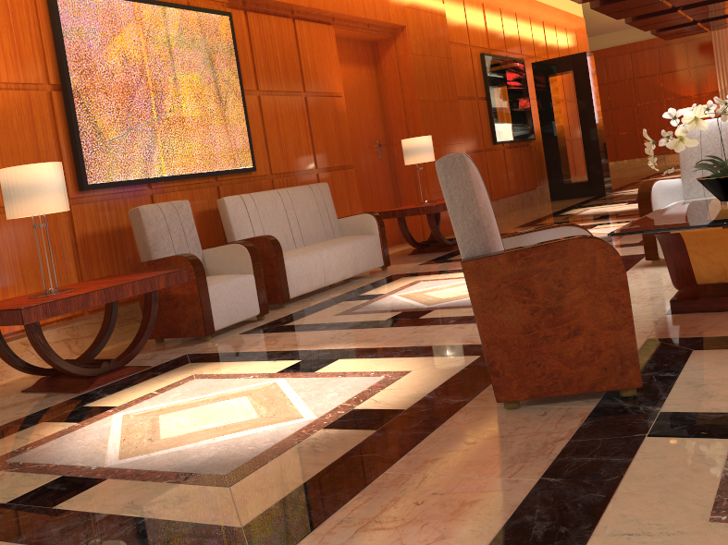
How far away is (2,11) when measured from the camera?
209 inches

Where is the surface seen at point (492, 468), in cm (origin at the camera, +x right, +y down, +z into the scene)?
(39, 59, 251)

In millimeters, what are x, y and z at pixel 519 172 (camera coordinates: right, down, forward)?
(2634, -1701, 13781)

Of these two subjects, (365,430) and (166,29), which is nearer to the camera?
(365,430)

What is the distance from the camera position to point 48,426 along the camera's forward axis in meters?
3.89

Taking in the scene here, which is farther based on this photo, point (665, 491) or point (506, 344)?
point (506, 344)

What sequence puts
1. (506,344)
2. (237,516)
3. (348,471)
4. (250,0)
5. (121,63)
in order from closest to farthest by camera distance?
(237,516) < (348,471) < (506,344) < (121,63) < (250,0)

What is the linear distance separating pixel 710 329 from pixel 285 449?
2.05 metres

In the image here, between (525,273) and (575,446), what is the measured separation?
638mm

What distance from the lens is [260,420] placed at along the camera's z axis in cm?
342

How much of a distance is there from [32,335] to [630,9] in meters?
13.6

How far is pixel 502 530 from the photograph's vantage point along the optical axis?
6.86 ft

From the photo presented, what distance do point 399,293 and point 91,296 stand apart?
8.43 feet

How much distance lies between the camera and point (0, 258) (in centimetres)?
521

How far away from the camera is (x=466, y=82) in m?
12.1

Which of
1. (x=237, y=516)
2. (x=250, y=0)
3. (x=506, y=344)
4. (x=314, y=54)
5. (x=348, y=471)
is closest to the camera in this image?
(x=237, y=516)

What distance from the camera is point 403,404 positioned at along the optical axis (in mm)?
3334

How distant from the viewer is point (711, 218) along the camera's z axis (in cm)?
380

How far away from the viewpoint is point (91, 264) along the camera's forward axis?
5.83 meters

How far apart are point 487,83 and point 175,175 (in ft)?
24.2

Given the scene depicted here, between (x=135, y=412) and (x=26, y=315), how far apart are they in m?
0.80

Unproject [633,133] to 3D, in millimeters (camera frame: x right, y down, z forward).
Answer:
(8232, -4253, 24744)

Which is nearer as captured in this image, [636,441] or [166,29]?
[636,441]
